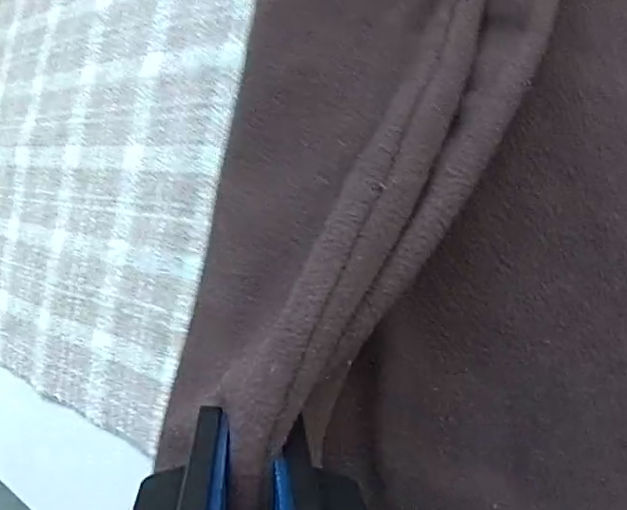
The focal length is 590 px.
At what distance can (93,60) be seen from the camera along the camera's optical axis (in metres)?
0.240

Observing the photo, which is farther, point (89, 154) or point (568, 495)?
point (89, 154)

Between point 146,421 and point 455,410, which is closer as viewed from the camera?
point 455,410

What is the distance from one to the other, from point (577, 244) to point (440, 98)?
0.048m

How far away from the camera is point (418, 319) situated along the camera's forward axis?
14.6cm

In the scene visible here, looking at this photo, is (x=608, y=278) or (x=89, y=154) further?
(x=89, y=154)

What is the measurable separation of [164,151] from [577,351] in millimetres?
153

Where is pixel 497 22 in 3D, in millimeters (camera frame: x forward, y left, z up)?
(136, -48, 59)

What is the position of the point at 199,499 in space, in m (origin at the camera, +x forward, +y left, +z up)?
(0.087, 0.018, -0.039)

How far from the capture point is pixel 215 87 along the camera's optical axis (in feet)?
0.636

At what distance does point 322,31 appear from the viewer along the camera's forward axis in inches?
5.75

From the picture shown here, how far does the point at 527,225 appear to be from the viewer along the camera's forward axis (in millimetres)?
138

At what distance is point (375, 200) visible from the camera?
12.1 centimetres

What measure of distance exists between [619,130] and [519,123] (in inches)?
1.03

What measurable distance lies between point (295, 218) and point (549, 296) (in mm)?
64

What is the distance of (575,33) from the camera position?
0.443ft

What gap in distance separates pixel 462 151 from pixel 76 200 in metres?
0.175

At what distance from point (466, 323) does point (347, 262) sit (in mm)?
42

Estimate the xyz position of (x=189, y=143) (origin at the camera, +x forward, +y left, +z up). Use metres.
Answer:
(0.199, 0.043, 0.039)

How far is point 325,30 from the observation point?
0.146 metres

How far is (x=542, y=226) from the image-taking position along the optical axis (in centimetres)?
13.6
